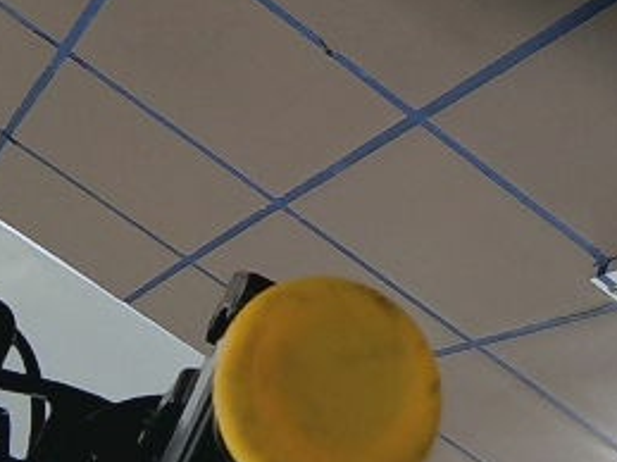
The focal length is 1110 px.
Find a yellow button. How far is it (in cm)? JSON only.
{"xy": [327, 379], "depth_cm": 16.4}
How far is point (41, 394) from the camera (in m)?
0.345
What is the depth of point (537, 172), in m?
0.811
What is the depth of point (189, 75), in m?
0.917
